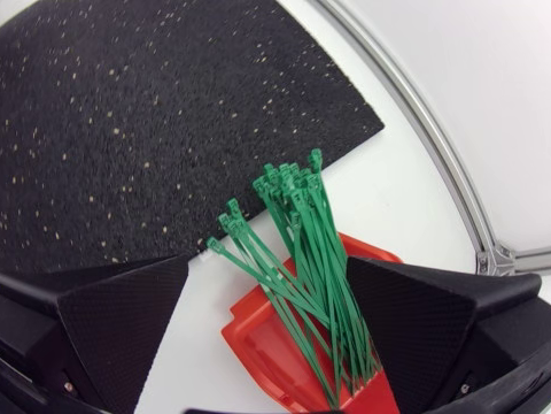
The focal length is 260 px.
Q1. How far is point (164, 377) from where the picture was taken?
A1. Looks like 22.6cm.

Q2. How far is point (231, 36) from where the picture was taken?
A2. Looks like 31.3cm.

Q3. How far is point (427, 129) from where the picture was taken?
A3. Looks like 38.1cm.

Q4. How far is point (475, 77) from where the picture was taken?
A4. Looks like 28.4cm.

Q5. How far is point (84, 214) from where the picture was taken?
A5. Looks like 22.4cm.

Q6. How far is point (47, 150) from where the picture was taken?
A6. Looks like 21.6cm.

